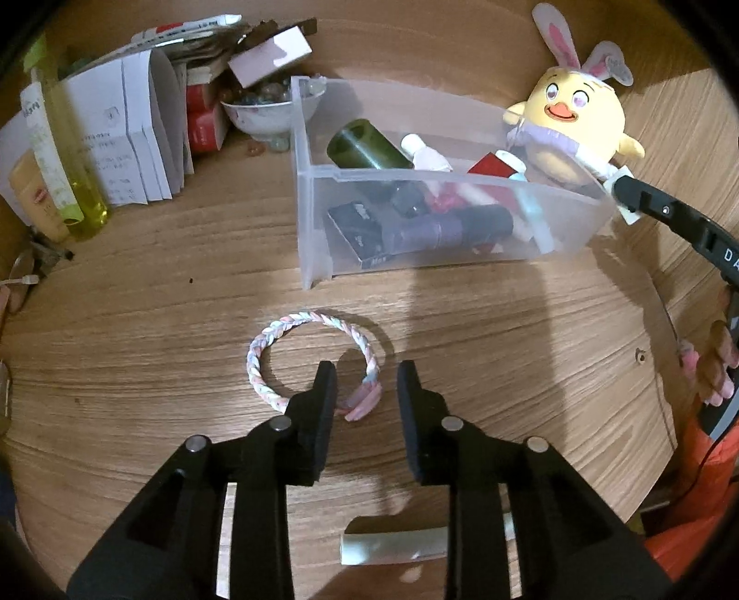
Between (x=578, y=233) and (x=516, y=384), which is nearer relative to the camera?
(x=516, y=384)

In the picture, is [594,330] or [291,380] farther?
[594,330]

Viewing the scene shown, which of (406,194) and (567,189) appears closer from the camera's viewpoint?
(406,194)

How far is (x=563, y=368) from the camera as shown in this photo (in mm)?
157

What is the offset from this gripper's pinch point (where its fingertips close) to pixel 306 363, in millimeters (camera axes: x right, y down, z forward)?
(-31, -3, 6)

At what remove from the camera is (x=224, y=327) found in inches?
5.48

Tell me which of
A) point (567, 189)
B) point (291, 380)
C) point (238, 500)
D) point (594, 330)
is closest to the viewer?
point (238, 500)

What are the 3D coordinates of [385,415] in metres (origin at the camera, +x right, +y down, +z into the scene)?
(0.008, 0.056, 0.129)

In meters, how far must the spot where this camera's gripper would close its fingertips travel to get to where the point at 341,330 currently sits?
0.03

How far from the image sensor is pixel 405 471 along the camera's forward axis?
11.5cm

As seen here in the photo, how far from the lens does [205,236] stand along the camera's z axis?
17.1 cm

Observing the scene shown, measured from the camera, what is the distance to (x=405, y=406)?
9.2 cm

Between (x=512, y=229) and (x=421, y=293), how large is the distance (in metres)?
0.07

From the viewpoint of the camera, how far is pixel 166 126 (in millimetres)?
143

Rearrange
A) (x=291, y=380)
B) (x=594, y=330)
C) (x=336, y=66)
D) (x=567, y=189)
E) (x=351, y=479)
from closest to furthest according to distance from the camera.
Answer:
(x=351, y=479), (x=291, y=380), (x=594, y=330), (x=567, y=189), (x=336, y=66)

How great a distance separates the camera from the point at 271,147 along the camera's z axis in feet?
0.78

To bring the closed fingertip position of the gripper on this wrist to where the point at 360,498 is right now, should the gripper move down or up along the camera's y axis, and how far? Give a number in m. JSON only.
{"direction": "down", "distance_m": 0.055}

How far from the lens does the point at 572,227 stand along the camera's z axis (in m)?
0.17

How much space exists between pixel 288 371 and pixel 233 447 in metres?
0.06

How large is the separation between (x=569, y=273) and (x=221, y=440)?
0.28m

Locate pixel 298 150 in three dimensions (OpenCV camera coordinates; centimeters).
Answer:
(-2.9, -6.2, 10.4)

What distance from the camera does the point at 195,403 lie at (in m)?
0.11

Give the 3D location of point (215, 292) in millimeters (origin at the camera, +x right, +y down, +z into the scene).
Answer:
(-90, -4, 149)

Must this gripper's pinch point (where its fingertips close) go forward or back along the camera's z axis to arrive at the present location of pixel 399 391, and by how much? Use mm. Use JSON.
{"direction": "back", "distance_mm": 28}

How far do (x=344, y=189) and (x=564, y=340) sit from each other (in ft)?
0.59

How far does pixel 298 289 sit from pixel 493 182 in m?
0.12

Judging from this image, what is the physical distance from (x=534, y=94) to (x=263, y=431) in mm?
464
